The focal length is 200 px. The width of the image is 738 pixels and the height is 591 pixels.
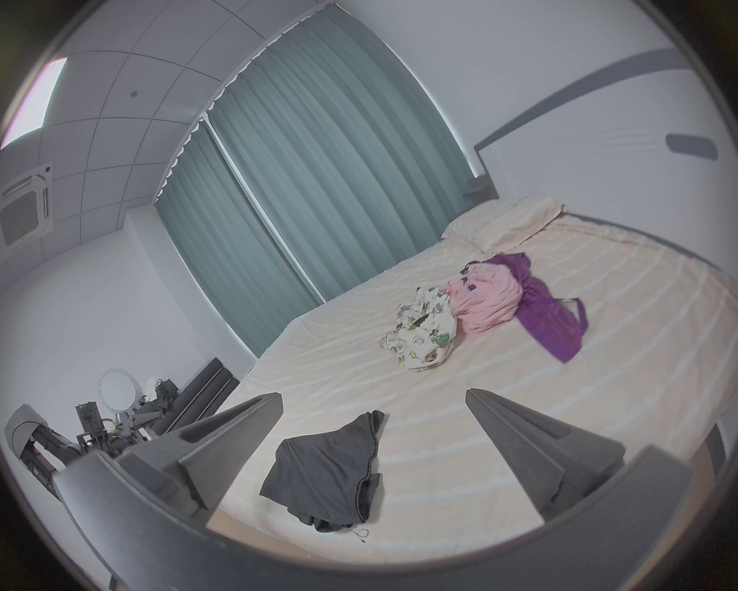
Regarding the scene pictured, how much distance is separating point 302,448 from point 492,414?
0.52 meters

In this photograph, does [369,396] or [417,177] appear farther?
[417,177]

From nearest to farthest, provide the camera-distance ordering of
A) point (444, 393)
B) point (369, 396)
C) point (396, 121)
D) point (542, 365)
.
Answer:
point (542, 365)
point (444, 393)
point (369, 396)
point (396, 121)

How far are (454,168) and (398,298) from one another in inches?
49.88

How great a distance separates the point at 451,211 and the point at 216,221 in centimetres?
241.7

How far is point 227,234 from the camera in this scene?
1.88 meters

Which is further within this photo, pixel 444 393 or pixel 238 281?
pixel 238 281

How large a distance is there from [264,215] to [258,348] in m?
1.85

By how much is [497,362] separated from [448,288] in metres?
0.34

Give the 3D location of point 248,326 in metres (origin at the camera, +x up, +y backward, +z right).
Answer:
(-0.411, -2.427, -1.628)

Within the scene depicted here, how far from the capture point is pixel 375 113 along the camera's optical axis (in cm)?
125.0

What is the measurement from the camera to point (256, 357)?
2.74 metres

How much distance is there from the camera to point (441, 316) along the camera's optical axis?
514 millimetres

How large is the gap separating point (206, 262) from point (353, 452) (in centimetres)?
275.4

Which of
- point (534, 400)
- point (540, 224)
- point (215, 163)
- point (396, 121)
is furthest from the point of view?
point (215, 163)

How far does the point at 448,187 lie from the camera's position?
1.46 m

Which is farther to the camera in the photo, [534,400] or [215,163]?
[215,163]

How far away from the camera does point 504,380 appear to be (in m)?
0.32

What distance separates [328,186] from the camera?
5.142 feet

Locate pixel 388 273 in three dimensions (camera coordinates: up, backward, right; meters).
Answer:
(0.154, -1.375, 0.135)

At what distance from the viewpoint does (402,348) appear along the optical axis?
0.56 meters

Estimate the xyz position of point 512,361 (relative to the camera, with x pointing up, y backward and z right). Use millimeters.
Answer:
(-132, -339, 292)

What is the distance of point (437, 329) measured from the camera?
0.50m
